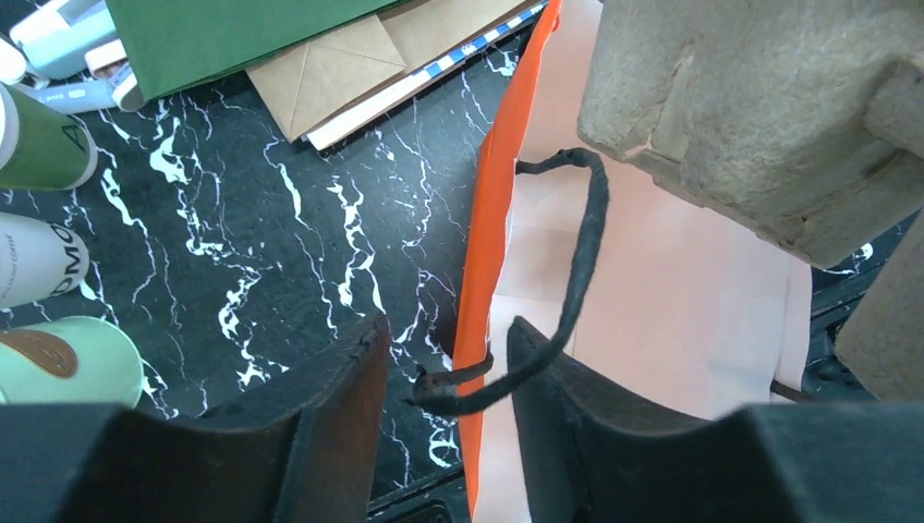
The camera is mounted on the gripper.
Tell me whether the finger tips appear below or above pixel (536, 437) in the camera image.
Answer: In the camera image, the finger tips are above pixel (536, 437).
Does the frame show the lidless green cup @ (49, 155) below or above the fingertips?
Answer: The lidless green cup @ (49, 155) appears above the fingertips in the frame.
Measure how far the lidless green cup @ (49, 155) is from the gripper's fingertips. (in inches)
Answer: Around 14.7 inches to the lidless green cup @ (49, 155).
